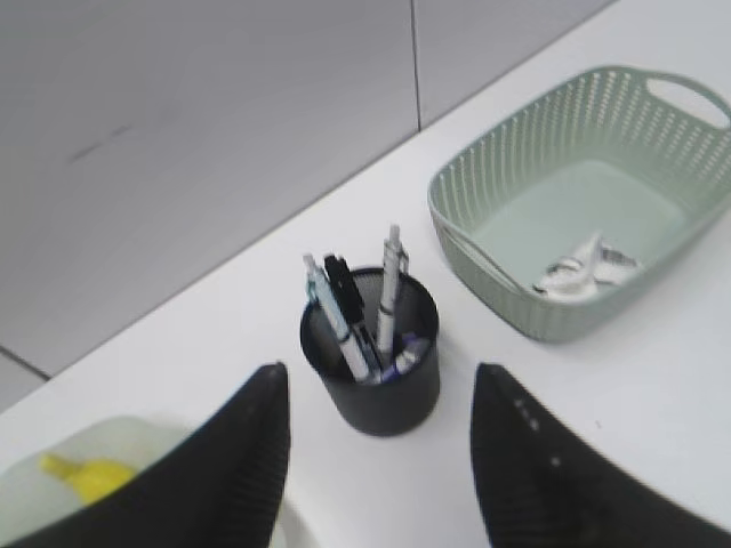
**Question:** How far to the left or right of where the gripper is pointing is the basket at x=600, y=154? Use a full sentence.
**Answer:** Seen from the wrist camera, the basket at x=600, y=154 is offset from the fingertips by 19.6 cm right.

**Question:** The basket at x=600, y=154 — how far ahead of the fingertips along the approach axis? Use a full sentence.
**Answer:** In the gripper's forward direction, the gap from the tips to the basket at x=600, y=154 measures 38.7 cm.

